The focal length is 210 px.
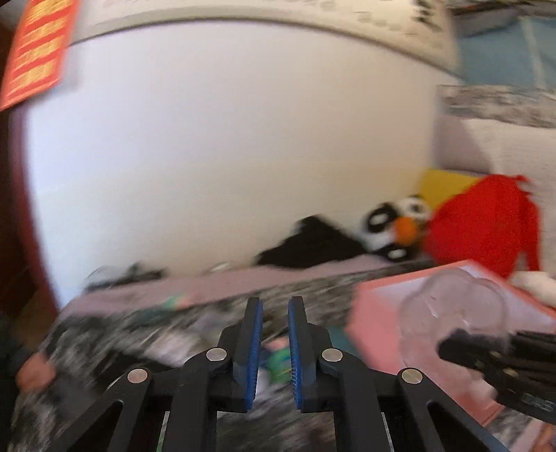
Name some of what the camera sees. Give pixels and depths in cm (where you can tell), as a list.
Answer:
- red plush (487,233)
- penguin plush (393,229)
- open pink box (375,313): 33.0 cm
- black cloth (313,247): 78.6 cm

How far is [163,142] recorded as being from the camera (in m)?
0.623

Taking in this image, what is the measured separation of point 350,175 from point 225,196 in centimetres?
46.0

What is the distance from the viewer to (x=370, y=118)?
30.66 inches

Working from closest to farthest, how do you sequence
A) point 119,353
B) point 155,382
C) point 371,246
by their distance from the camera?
1. point 155,382
2. point 119,353
3. point 371,246

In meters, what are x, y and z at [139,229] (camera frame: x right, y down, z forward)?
(-0.451, -0.017, 0.681)

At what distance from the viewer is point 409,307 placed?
1.471 ft

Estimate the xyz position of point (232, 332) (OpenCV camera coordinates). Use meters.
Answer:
(-0.019, 0.041, 0.092)

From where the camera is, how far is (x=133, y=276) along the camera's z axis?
0.712 metres

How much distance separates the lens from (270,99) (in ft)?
2.196

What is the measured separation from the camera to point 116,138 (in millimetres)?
570

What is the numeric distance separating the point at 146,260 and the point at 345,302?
0.640m

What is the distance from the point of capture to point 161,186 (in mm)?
663

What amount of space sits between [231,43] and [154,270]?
812 mm

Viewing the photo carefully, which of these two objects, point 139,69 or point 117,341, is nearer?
point 117,341

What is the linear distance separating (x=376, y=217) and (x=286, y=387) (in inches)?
25.40

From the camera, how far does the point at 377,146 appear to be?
0.826 m

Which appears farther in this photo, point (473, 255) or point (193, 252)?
point (193, 252)
